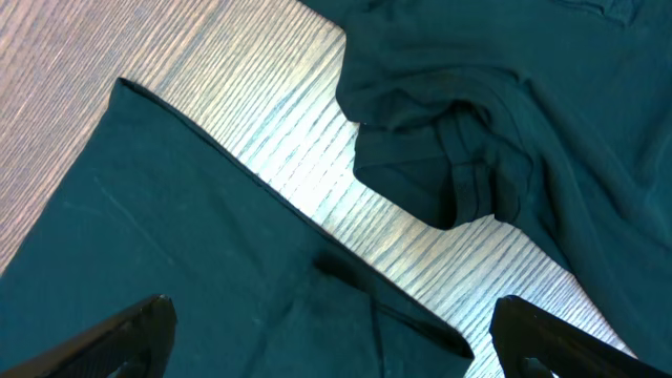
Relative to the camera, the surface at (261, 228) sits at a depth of twenty-five centimetres.
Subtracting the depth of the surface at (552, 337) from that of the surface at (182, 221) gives nineteen centimetres.
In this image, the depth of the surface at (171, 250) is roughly twenty-six centimetres.
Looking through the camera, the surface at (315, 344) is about twenty-five centimetres away.
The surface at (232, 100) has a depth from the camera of twenty-six centimetres.
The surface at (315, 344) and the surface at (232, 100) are nineteen centimetres apart.
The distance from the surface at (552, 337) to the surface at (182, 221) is twenty-five centimetres.
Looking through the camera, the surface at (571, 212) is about twenty-one centimetres away.
